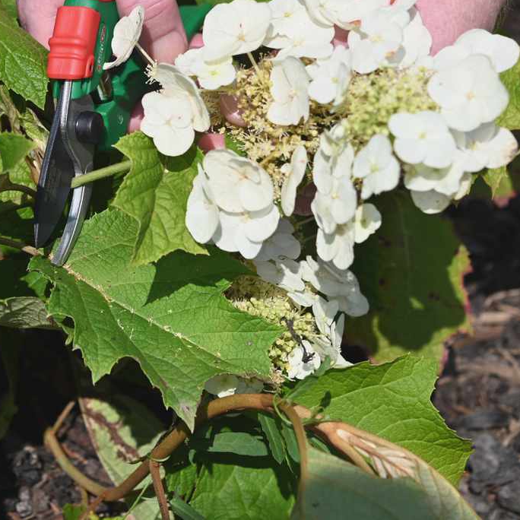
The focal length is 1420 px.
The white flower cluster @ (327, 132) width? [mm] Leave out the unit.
145
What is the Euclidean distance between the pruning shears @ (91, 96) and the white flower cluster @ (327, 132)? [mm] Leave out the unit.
121
